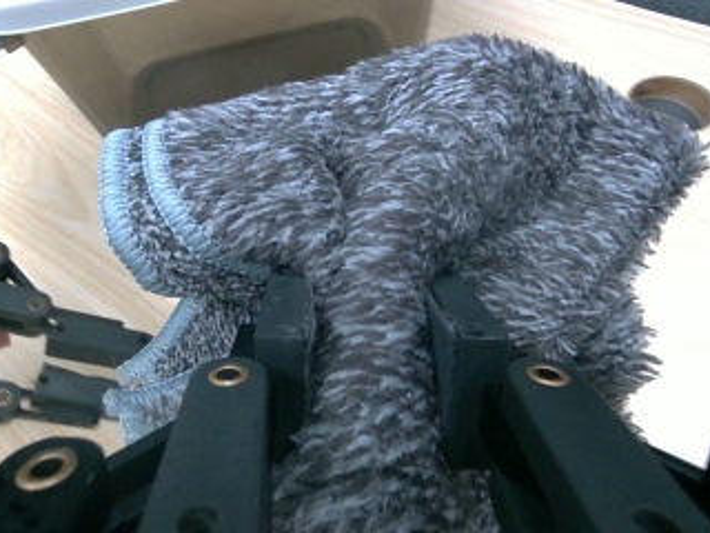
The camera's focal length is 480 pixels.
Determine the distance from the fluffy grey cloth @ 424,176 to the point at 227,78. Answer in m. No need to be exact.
0.20 meters
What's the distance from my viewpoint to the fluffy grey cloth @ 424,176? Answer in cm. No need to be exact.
9 centimeters
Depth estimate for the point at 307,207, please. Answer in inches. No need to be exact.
4 inches
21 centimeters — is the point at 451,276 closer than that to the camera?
Yes
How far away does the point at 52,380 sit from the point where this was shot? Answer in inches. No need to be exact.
6 inches
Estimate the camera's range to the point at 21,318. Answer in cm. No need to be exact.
15 centimeters
